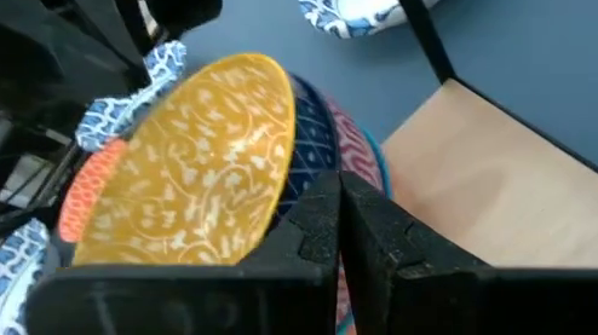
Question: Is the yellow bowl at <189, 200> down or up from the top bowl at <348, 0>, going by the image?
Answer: down

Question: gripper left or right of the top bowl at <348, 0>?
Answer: left

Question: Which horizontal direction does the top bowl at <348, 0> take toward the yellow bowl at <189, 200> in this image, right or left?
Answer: left

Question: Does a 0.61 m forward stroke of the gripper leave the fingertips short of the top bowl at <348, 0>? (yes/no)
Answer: no

